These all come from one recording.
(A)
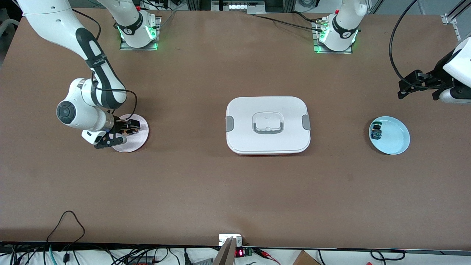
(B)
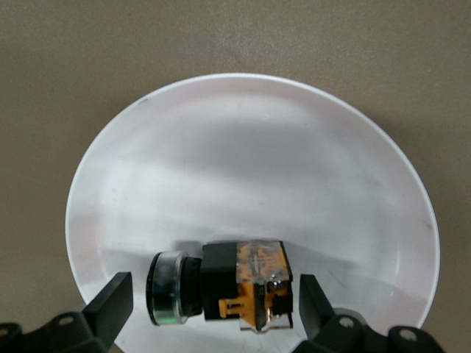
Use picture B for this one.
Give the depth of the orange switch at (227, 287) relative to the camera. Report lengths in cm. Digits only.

12.5

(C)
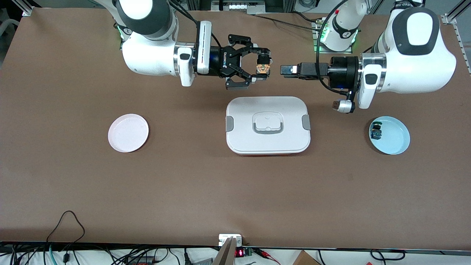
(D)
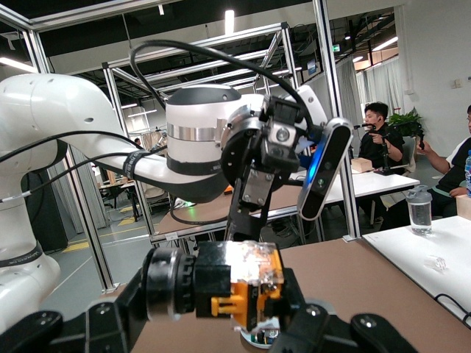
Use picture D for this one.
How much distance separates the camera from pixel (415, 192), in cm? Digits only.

117.8

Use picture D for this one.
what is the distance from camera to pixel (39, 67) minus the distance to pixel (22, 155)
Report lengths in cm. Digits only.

73.0

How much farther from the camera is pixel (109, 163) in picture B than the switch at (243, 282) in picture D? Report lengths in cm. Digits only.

2.5

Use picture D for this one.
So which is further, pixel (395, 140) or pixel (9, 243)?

pixel (395, 140)

